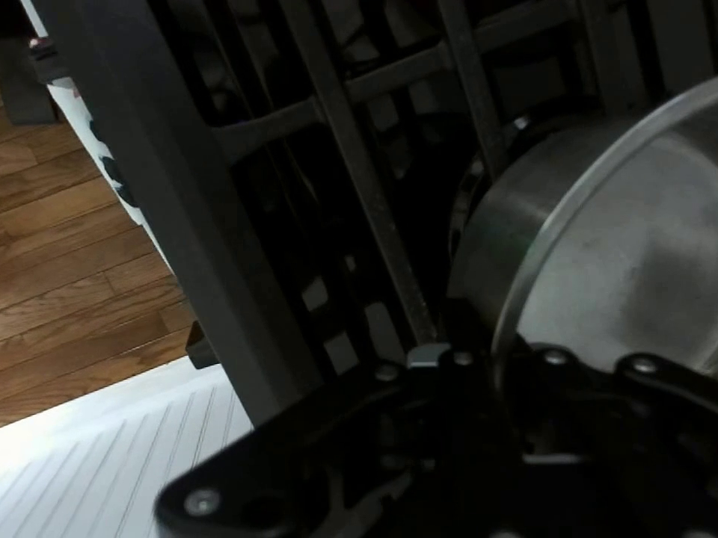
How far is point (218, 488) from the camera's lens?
0.087m

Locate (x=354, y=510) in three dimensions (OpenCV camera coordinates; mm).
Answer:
(-1, 50, 113)

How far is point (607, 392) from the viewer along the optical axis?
10.5 cm

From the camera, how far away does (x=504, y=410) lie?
0.100 meters

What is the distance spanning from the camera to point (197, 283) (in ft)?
0.674

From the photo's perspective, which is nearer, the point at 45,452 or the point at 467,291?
the point at 467,291

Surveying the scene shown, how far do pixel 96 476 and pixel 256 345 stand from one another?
81.5 centimetres

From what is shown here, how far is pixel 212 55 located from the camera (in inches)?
7.95

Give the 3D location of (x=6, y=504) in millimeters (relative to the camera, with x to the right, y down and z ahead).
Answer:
(-566, 378, 894)

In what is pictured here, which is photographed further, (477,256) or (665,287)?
(665,287)

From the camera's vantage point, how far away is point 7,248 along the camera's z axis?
3.657ft

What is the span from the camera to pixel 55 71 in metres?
0.250

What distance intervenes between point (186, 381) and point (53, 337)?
32.5 centimetres

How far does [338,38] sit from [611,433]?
16.1 centimetres

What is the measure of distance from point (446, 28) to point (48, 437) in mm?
1165

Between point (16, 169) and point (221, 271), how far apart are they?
1.081m

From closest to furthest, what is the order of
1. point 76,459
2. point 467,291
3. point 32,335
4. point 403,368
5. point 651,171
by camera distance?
1. point 403,368
2. point 467,291
3. point 651,171
4. point 76,459
5. point 32,335

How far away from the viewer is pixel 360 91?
0.640 feet

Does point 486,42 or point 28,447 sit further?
point 28,447

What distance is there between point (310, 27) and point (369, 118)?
0.121 ft

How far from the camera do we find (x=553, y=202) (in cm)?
13.3

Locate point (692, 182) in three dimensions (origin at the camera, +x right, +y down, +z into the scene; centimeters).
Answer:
(12.0, -3.1, 19.5)

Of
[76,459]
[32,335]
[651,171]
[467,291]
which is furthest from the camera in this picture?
[32,335]
